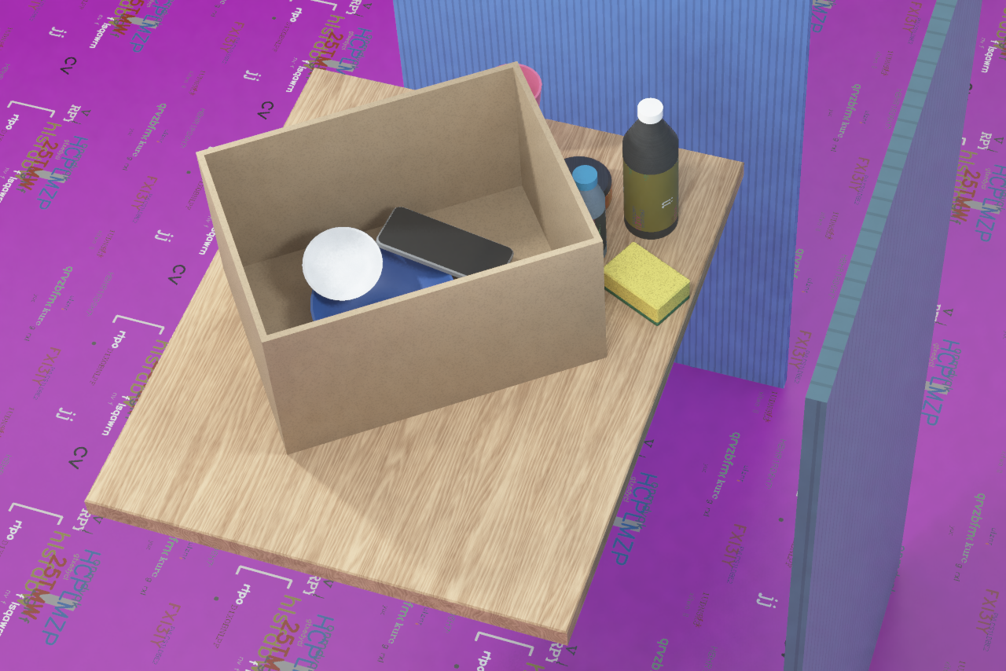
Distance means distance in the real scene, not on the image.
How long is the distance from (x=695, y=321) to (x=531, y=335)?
1.08 meters

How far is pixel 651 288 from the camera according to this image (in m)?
2.87

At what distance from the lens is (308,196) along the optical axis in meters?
2.91

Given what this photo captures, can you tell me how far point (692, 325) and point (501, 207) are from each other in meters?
0.89

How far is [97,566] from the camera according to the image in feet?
12.28

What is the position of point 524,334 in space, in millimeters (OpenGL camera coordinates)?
(25, 1, -2765)

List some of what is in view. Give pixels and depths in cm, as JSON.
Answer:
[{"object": "phone", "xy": [440, 244], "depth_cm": 289.9}, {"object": "sponge", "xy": [646, 284], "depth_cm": 287.4}]

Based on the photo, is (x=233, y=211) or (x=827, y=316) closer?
(x=233, y=211)

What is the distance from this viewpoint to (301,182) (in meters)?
2.88

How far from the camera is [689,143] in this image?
347.9 cm

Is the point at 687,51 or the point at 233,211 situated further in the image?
the point at 687,51

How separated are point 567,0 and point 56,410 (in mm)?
1183

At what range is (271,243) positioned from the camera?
116.13 inches

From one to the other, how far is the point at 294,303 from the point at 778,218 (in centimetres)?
92.1

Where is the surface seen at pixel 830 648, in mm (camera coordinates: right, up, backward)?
(383, -367, -2782)

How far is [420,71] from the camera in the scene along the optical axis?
355.7 centimetres

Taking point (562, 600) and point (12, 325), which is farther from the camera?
point (12, 325)

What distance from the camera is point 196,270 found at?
409.5 cm
